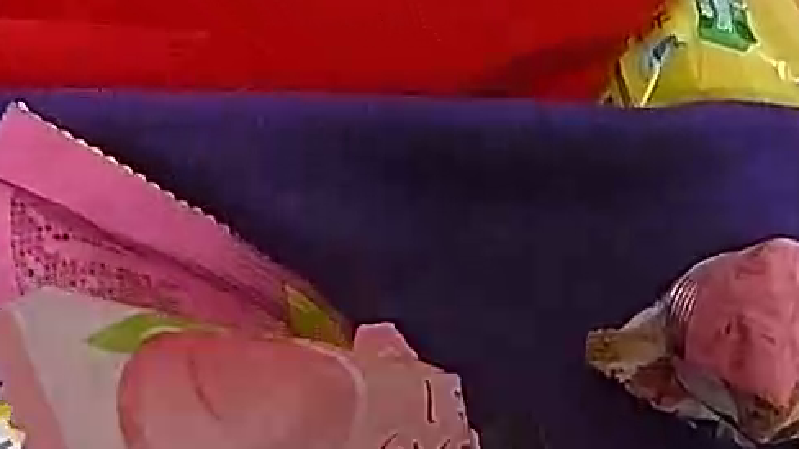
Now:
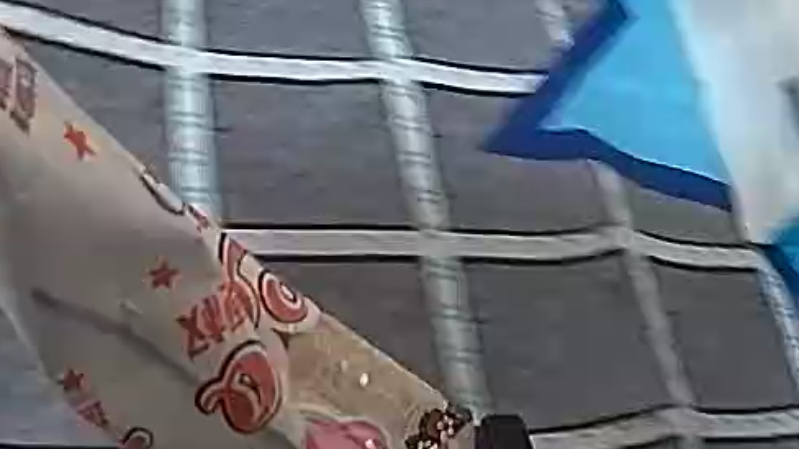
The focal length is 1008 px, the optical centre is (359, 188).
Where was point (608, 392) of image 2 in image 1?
out of view
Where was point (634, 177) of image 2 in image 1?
out of view
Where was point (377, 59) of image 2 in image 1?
out of view
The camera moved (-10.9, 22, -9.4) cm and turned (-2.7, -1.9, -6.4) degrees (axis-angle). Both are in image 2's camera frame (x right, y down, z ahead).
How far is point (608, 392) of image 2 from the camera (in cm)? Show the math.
Match in image 1: out of view, so can't triangulate
Depth ~ 17.8 cm
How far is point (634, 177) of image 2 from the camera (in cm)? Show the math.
Match in image 1: out of view, so can't triangulate
Depth ~ 20.9 cm
